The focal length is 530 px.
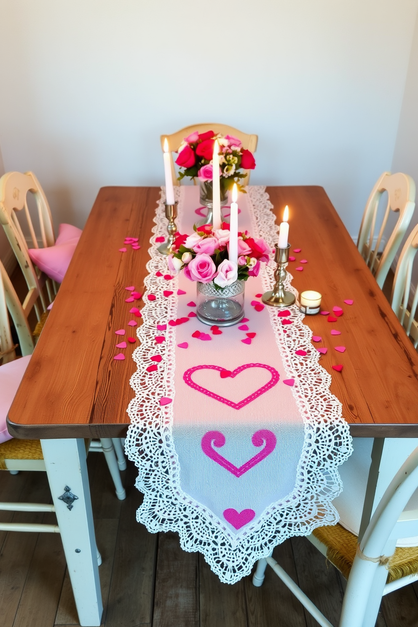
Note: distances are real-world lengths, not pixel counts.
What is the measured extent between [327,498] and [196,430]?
1.01ft

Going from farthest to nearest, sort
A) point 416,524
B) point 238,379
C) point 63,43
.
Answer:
1. point 63,43
2. point 238,379
3. point 416,524

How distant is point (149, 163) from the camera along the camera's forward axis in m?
3.12

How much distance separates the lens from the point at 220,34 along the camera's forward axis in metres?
2.78

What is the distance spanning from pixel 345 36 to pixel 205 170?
162 centimetres

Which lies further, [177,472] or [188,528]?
[188,528]

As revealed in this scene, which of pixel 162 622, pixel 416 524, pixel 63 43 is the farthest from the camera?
pixel 63 43

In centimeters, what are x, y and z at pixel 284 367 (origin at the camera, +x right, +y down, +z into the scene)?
(17, 12, 119)

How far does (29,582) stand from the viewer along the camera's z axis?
60.8 inches

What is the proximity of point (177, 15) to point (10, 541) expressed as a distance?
2532 mm

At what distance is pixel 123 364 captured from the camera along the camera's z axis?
120 cm

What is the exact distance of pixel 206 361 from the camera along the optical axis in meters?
1.21

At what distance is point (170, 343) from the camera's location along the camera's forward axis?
4.18 ft

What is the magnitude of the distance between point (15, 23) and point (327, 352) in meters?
2.53

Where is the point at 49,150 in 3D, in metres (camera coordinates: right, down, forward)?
(-0.92, -0.94, 3.07)

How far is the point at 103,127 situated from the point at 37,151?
412mm

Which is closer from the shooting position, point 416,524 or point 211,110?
point 416,524

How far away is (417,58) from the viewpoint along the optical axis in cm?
274

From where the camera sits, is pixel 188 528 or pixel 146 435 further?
pixel 188 528

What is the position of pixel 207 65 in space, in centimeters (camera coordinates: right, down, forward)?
(-1, -133, 286)

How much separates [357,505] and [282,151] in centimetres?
235

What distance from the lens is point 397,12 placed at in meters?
2.73

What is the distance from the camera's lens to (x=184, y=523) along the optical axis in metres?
1.12
